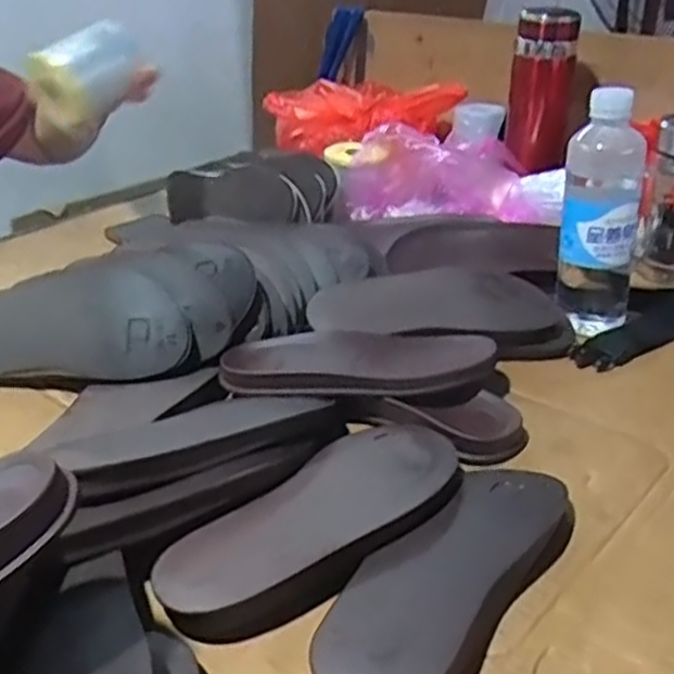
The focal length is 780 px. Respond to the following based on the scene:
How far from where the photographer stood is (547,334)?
65.7cm

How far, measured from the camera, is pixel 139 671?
1.102ft

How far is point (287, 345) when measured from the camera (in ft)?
2.049

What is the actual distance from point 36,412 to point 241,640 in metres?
0.287

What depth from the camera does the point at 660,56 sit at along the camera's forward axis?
898 mm

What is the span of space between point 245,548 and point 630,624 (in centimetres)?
20.8

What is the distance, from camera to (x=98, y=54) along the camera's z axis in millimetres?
731

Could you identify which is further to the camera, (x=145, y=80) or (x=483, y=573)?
(x=145, y=80)

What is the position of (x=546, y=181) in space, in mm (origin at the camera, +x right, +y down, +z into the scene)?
(222, -164, 828)

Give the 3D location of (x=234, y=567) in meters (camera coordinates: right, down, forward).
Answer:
(-0.053, 0.120, 0.406)

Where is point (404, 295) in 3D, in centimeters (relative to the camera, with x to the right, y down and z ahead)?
(5.8, -3.5, 66.9)

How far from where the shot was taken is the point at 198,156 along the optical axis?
7.227ft

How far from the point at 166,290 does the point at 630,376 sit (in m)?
0.372

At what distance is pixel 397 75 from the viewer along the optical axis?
1.182 m

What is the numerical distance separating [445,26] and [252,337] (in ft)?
2.059

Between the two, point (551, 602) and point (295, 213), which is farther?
point (295, 213)

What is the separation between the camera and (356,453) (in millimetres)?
485

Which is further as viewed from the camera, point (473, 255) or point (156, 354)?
point (473, 255)

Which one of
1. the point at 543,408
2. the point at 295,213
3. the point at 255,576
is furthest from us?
the point at 295,213

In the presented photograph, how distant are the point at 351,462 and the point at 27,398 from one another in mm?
291

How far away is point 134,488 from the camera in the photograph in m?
0.438

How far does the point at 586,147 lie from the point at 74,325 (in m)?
0.426

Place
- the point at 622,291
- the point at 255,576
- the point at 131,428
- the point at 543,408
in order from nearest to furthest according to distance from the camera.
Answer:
the point at 255,576 → the point at 131,428 → the point at 543,408 → the point at 622,291
